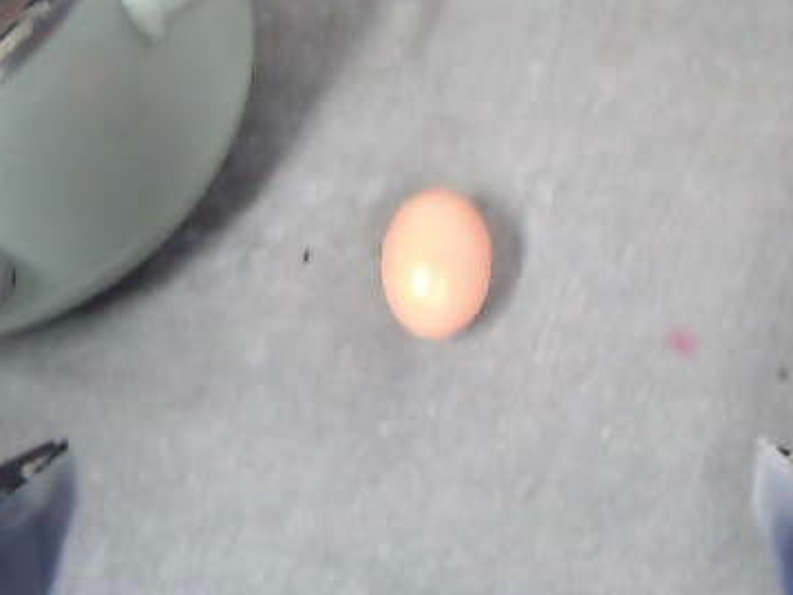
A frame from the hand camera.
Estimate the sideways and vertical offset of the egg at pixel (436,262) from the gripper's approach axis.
left: 0.1 centimeters; down: 5.6 centimeters
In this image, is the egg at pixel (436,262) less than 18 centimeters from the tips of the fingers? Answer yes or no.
no
